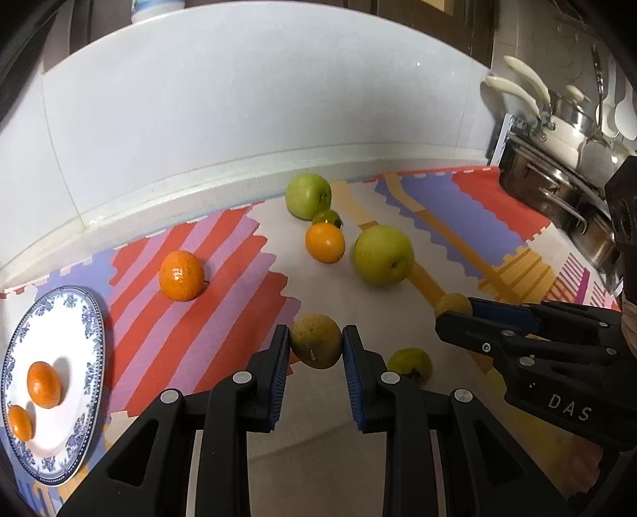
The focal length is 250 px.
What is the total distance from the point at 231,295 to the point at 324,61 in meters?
0.258

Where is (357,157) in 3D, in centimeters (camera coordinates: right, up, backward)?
(5.5, 14.9, -29.4)

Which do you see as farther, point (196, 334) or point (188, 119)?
point (188, 119)

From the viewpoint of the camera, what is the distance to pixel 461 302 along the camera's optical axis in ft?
0.443

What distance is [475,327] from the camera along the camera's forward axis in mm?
108

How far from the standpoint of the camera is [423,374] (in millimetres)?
129

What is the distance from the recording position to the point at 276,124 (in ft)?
0.757

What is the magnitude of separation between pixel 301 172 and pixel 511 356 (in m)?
0.268

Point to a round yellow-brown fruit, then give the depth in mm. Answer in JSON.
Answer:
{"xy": [317, 352], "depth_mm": 110}

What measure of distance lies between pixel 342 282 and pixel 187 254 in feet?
0.424

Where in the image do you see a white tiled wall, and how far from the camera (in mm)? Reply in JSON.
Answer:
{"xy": [239, 119], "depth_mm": 210}

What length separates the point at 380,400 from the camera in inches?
2.76

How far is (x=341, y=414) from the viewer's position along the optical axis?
0.428 ft

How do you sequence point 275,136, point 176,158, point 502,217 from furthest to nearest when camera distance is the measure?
point 502,217
point 275,136
point 176,158

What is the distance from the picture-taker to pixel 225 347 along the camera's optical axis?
0.520 feet

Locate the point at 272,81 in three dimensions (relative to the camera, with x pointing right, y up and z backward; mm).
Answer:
(-44, 193, -192)

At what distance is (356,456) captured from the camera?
0.111m

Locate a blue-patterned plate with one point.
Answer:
(68, 314)

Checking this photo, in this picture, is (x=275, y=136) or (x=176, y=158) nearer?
(x=176, y=158)

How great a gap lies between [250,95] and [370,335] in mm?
249
